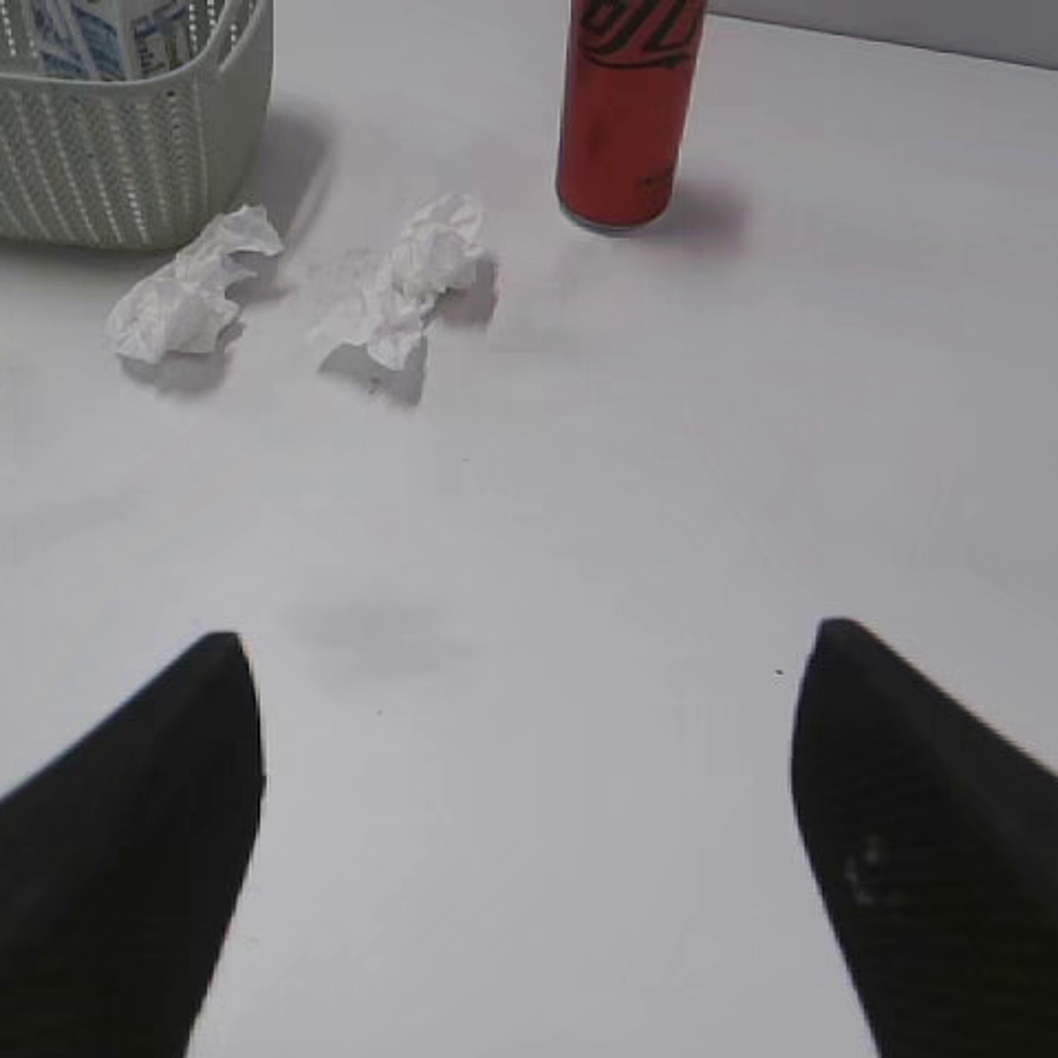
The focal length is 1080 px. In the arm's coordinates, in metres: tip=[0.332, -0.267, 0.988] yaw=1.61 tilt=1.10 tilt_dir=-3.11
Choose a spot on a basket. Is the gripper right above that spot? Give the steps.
Basket: at (49, 142)
Where the gripper would land: below the image
Error right in the image ≈ -0.175 m
Error up in the image ≈ 0.304 m
Image right, in the arm's axes = (cos(yaw), sin(yaw)) = (cos(1.61), sin(1.61)) = (-0.039, 0.999)
Image up, in the arm's axes = (-sin(yaw), cos(yaw)) = (-0.999, -0.039)
Move = error right × image right + error up × image up = -0.175 × (-0.039, 0.999) + 0.304 × (-0.999, -0.039) = (-0.297, -0.187) m
Goal = tip + move = (0.332, -0.267) + (-0.297, -0.187) = (0.035, -0.454) m
Distance to move = √((-0.297)² + (-0.187)²) = 0.351 m
Lined up (within 0.02 m)? 0.351 ≥ 0.02, so no
